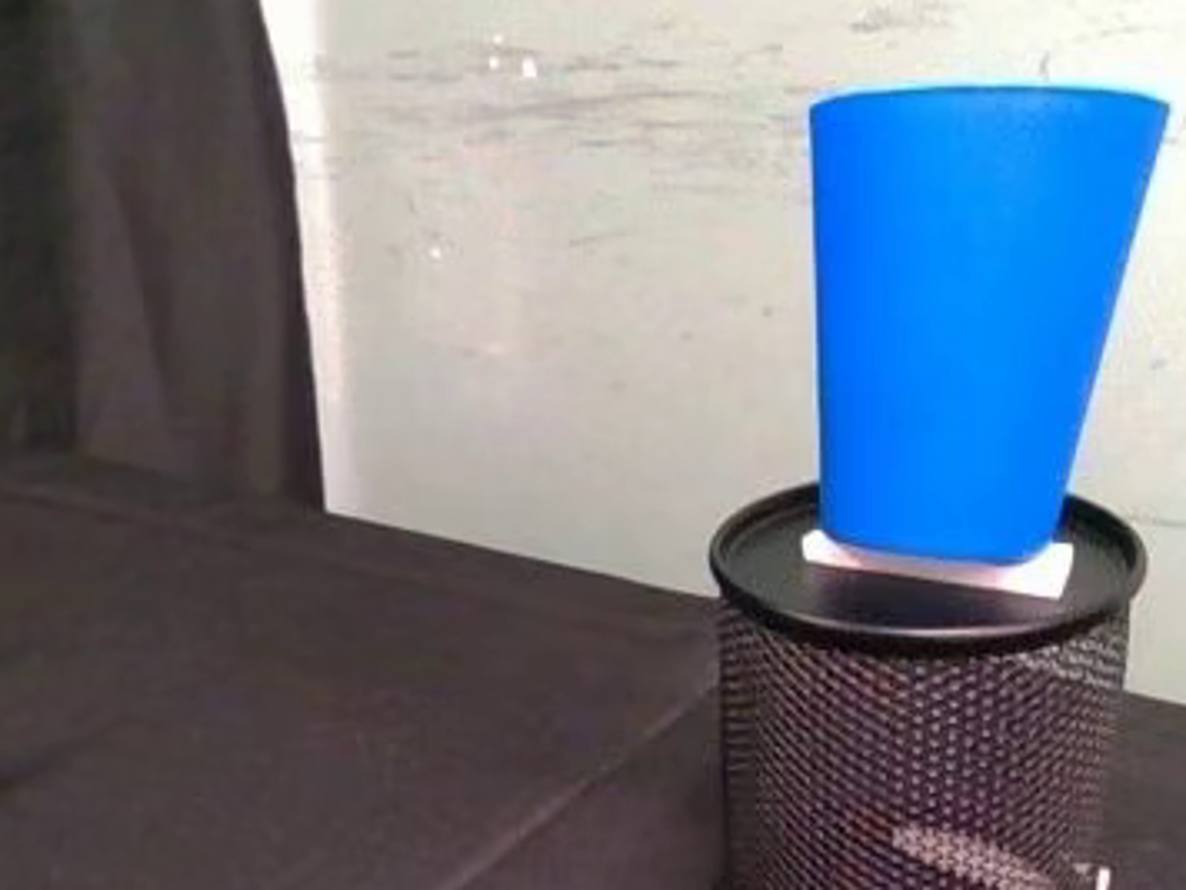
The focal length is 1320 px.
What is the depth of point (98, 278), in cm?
87.3
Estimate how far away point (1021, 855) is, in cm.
25.1
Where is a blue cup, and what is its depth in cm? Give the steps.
Location: (977, 211)
Endpoints: (989, 88), (989, 561)
Apparent span = 561 - 88 = 473 px
Actual span ≈ 8.2 cm
Distance = focal length × actual span / apparent span = 1320 × 8.2 / 473 = 22.9 cm
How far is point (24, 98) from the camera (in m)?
0.808
